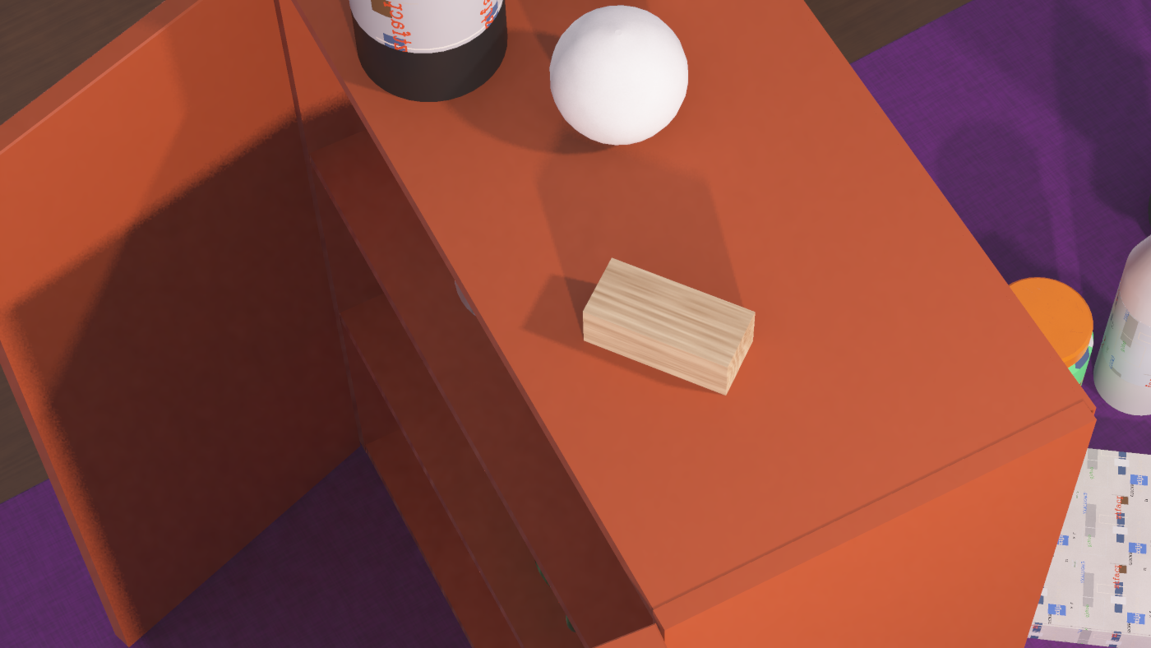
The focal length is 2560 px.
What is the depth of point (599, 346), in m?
1.190
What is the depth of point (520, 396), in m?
1.379
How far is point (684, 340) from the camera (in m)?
1.161
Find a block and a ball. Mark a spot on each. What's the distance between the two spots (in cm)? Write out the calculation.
Block: at (668, 326), depth ≈ 116.5 cm
Ball: at (618, 75), depth ≈ 119.6 cm
Offset across the image ≈ 11.9 cm
Depth offset = 119.6 - 116.5 = 3.1 cm
Total distance = √(offset across the image² + depth offset²) = √(11.9² + 3.1²) = 12.3 cm
